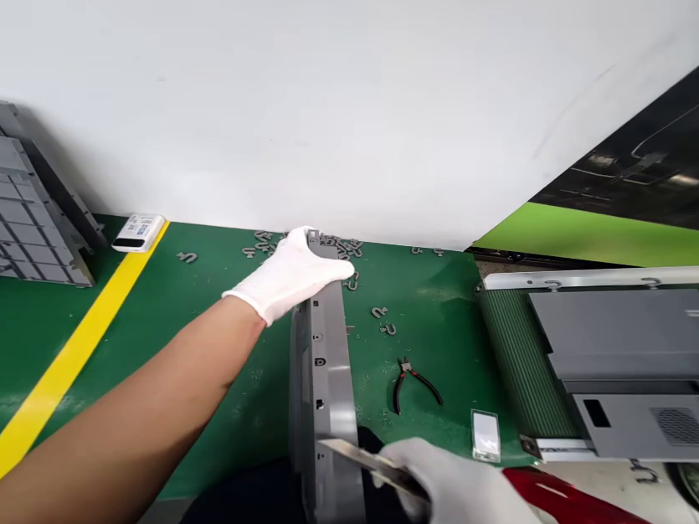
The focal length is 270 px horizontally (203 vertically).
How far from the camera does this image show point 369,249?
0.818 metres

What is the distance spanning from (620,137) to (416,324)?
1130 millimetres

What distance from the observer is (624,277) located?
602 millimetres

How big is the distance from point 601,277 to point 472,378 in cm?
45.6

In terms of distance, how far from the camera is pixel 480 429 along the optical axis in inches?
21.08

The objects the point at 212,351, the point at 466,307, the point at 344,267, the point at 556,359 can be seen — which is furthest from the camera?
the point at 466,307

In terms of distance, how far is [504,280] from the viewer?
65.5 centimetres

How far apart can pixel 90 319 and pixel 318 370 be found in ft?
2.015

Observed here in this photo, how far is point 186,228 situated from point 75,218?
21.3 cm

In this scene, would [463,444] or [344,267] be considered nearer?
[344,267]

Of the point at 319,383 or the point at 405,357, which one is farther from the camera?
the point at 405,357

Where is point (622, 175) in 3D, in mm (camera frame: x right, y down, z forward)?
(1091, -456, 1035)

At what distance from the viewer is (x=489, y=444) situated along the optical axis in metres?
0.519

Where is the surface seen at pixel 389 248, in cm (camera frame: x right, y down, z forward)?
(12.8, -5.6, 84.9)

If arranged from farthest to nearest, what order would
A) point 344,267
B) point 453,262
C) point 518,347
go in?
point 453,262, point 518,347, point 344,267

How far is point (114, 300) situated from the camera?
1.985 ft

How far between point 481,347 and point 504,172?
1.879 ft

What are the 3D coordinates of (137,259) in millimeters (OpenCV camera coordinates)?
(-503, -5, 668)

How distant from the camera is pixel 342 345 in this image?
239 millimetres

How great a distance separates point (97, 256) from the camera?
25.32 inches

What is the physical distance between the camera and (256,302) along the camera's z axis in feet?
0.755

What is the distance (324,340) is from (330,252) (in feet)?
0.428
